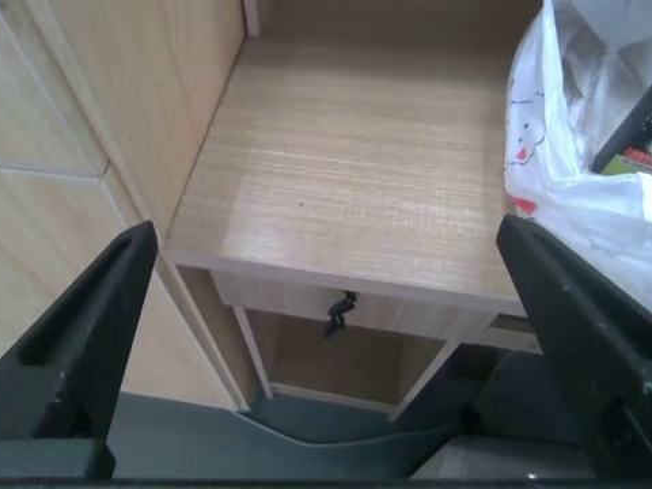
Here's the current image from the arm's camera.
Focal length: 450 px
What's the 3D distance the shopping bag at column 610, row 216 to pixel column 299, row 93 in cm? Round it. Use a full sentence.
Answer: The segment joining the shopping bag at column 610, row 216 and pixel column 299, row 93 has a length of 31 centimetres.
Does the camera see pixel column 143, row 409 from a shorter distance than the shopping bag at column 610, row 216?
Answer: no
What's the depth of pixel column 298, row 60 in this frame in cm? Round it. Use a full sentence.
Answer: Along the camera's viewing axis, pixel column 298, row 60 is 50 centimetres out.
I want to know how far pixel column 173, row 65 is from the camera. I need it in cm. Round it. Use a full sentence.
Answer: In camera coordinates, pixel column 173, row 65 has a depth of 35 centimetres.
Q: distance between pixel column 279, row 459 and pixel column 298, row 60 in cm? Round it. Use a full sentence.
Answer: The real-world distance between pixel column 279, row 459 and pixel column 298, row 60 is approximately 75 centimetres.
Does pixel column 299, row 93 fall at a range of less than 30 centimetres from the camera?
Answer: no
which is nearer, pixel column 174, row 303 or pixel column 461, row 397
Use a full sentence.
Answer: Between pixel column 174, row 303 and pixel column 461, row 397, the one more in the foreground is pixel column 174, row 303.
